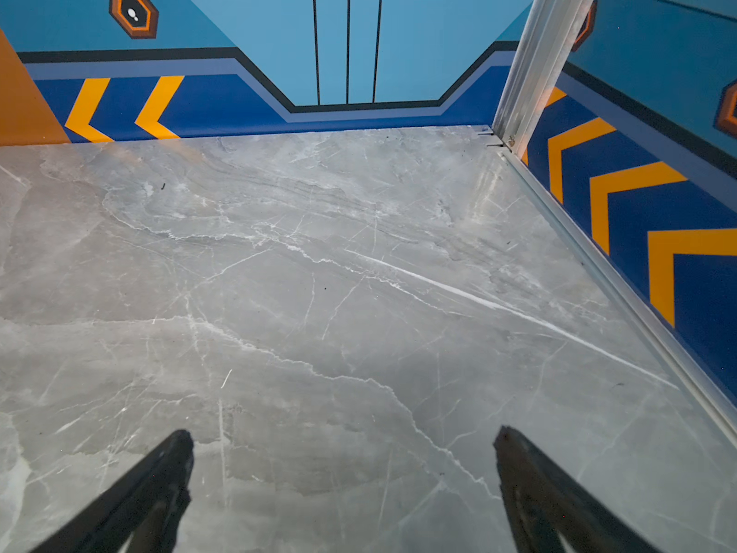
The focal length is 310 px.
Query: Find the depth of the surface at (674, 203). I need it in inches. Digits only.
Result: 11.3
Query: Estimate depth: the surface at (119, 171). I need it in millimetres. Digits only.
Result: 307
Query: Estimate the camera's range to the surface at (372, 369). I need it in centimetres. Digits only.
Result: 19.8
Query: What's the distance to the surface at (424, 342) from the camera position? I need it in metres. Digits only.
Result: 0.212
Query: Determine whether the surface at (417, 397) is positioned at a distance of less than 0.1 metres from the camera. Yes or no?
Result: No
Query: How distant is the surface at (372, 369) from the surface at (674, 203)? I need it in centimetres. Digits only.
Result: 29.6
